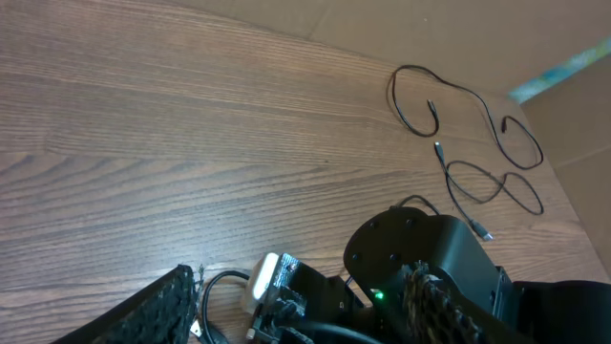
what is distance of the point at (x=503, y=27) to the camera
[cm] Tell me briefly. Depth: 63.1 cm.
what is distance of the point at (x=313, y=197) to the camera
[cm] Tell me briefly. Depth: 42.4 cm.
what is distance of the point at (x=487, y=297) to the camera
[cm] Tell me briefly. Depth: 16.0 cm.
